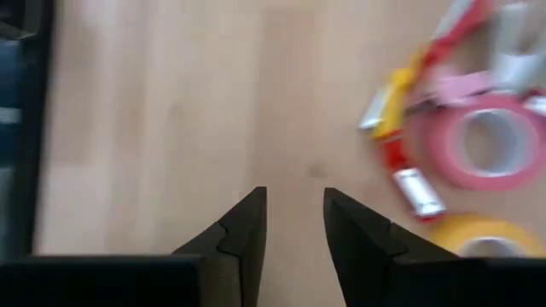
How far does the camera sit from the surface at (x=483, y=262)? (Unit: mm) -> 37 millimeters
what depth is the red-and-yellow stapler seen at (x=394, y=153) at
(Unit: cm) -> 18.6 centimeters
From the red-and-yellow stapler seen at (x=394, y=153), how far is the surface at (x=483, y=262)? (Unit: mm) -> 159 millimeters
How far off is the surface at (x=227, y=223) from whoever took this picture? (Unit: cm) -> 7.4 centimeters
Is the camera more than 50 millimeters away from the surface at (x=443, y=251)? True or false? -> True
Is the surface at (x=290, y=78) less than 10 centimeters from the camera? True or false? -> False
